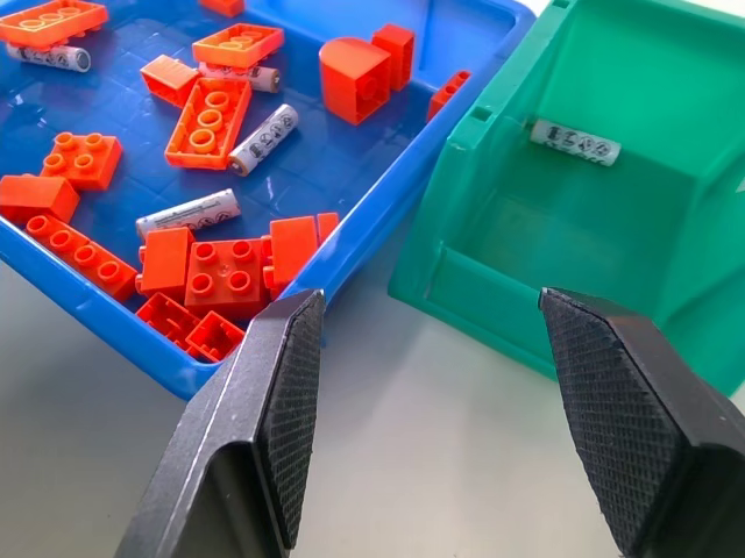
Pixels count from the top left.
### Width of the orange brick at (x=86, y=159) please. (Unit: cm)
3.3 cm

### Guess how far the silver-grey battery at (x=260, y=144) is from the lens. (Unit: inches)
9.5 in

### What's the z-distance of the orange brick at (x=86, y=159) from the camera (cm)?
23.0 cm

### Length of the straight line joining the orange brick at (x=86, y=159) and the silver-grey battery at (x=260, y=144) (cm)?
8.7 cm

